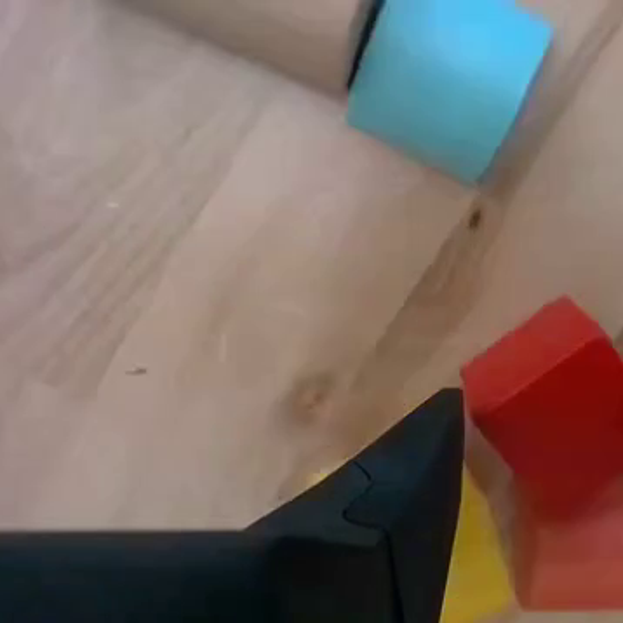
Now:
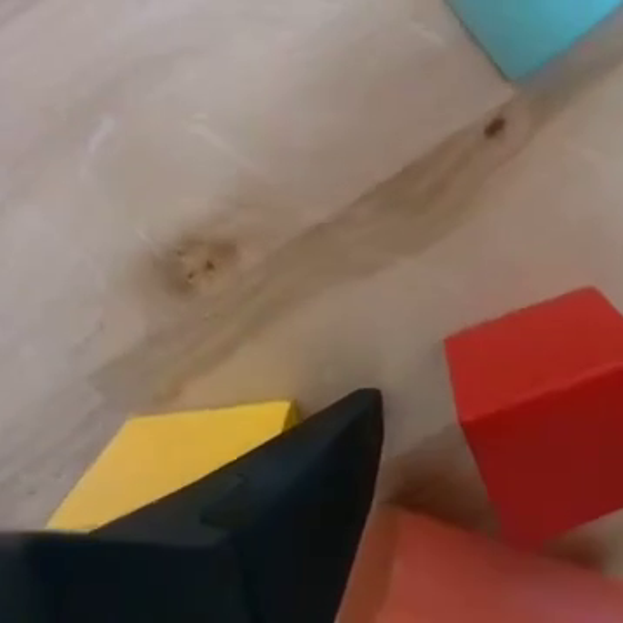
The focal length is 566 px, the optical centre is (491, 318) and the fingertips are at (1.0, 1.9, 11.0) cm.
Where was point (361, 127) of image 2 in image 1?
[383, 261]
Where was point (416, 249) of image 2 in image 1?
[454, 328]
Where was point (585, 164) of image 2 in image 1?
[551, 213]
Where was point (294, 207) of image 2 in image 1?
[359, 334]
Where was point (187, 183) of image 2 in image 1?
[285, 345]
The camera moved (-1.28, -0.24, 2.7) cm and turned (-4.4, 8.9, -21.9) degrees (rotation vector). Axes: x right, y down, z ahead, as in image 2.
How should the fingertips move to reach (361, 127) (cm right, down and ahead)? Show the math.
Same point in image 1: (383, 261)
Lens distortion: small
Corrected for the turn = (383, 261) rotated by (4.4, -8.9, 21.9) degrees = (328, 159)
Parallax in x = 328 - 361 = -33 px
Pixels from centre = 328 - 491 = -163 px
Depth = (focal length * move right - pixels from centre * move ahead) / parallax = (566 * (-1.28) - (-163) * 2.7) / (-33) = (-724.48 - (-440.1)) / (-33) = -284.38 / (-33) = 8.6 cm
Right of the camera = (x - centre x) * depth / focal length = (361 - 491) * 8.6 / 566 = -2.0 cm
Down from the camera = (y - centre y) * depth / focal length = (127 - 318) * 8.6 / 566 = -2.9 cm
Offset = (right, down, depth) - fingertips = (-2.0, -2.9, 8.6) - (1.0, 1.9, 11.0) = (-3.0, -4.8, -2.4) cm
Between the fingers? no
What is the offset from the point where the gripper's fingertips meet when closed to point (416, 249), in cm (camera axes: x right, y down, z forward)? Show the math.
Same point in image 1: (454, 328)
Lens distortion: small
Corrected for the turn = (454, 328) rotated by (4.4, -8.9, 21.9) degrees = (373, 253)
Parallax in x = 373 - 416 = -43 px
Pixels from centre = 373 - 491 = -118 px
Depth = (focal length * move right - pixels from centre * move ahead) / parallax = (566 * (-1.28) - (-118) * 2.7) / (-43) = (-724.48 - (-318.6)) / (-43) = -405.88 / (-43) = 9.4 cm
Right of the camera = (x - centre x) * depth / focal length = (416 - 491) * 9.4 / 566 = -1.2 cm
Down from the camera = (y - centre y) * depth / focal length = (249 - 318) * 9.4 / 566 = -1.1 cm
Offset = (right, down, depth) - fingertips = (-1.2, -1.1, 9.4) - (1.0, 1.9, 11.0) = (-2.2, -3.0, -1.6) cm
Between the fingers? no
